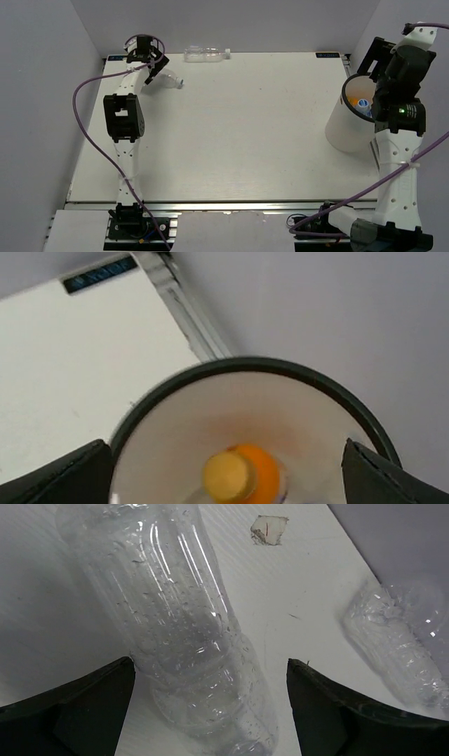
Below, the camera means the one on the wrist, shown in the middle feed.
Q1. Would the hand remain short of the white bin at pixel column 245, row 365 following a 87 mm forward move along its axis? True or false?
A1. True

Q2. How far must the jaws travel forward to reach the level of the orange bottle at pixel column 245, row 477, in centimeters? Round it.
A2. 10 cm

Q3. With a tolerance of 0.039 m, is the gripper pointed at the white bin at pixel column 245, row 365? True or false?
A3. False

